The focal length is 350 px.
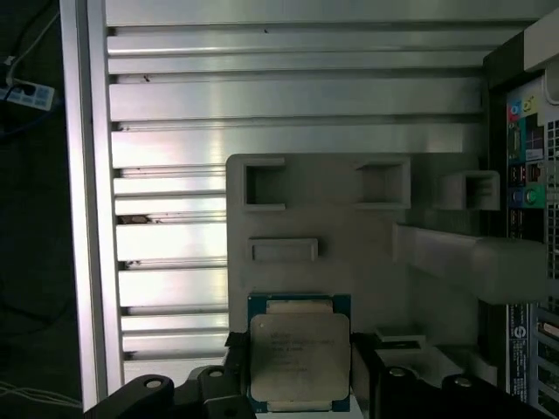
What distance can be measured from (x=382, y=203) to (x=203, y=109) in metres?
0.16

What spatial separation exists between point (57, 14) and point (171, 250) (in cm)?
114.8

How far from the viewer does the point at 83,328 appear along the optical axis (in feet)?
0.95

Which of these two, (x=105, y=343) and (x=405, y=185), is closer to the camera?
(x=405, y=185)

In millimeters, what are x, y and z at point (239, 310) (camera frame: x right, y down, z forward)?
(-33, 81, 289)

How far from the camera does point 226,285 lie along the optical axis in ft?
0.97

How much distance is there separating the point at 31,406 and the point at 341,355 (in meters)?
1.40

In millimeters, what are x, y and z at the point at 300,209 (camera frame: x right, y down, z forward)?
(18, -4, 289)

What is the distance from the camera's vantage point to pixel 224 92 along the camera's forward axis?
289 mm

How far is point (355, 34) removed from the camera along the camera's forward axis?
29.1cm

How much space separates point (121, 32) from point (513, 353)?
42.5cm

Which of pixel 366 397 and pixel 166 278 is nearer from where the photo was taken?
pixel 366 397

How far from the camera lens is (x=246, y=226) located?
0.944ft

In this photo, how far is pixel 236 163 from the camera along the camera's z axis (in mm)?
284

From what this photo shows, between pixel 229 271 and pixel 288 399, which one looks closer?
pixel 288 399

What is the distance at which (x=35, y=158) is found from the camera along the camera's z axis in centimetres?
104.3

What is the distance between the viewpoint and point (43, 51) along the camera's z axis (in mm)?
1044

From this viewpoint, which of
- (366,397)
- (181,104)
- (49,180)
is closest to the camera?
(366,397)

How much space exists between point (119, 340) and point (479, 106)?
0.37m

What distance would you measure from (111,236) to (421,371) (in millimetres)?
292

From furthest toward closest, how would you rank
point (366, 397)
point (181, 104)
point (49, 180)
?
1. point (49, 180)
2. point (181, 104)
3. point (366, 397)

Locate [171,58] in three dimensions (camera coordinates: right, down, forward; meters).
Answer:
(-0.090, -0.130, 0.287)

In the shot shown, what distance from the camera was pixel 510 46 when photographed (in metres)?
0.25
